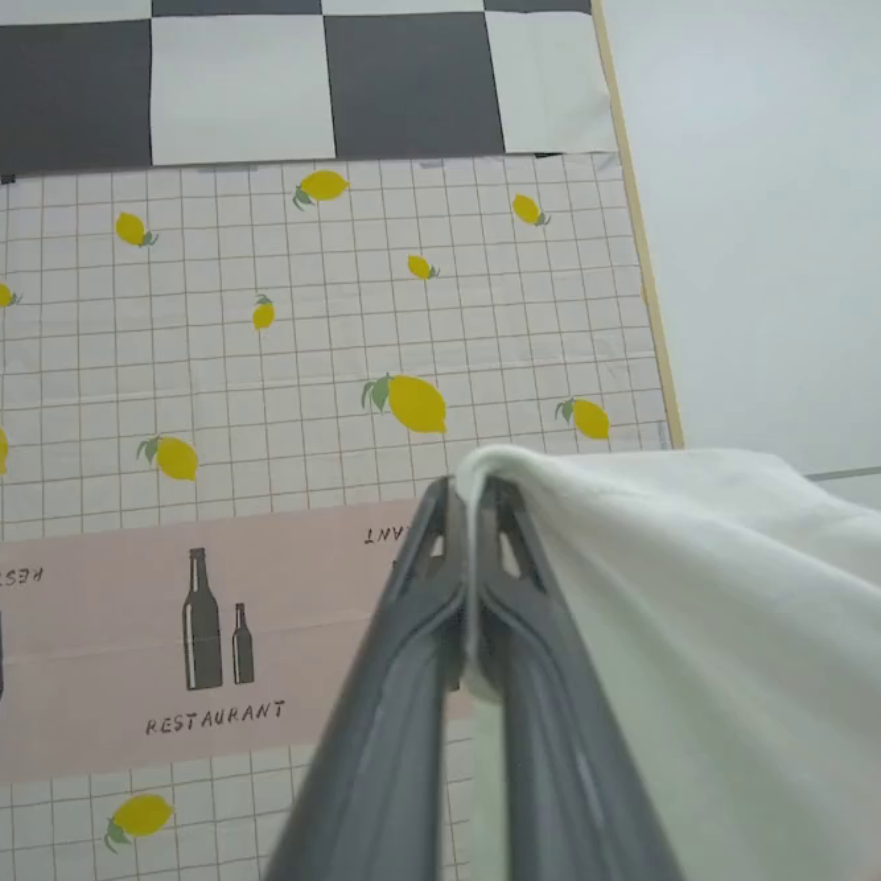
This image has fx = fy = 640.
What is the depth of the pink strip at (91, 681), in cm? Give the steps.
Actual size ≈ 31.1 cm
Edges: (76, 535), (101, 774)
Size in the image = √((101 − 76)² + (774 − 535)²) = 240 px
Distance = focal length × actual size / size in the image = 640 × 31.1 / 240 = 82.9 cm
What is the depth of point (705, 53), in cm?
130.3
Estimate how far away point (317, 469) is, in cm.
92.2
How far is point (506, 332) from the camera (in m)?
1.005
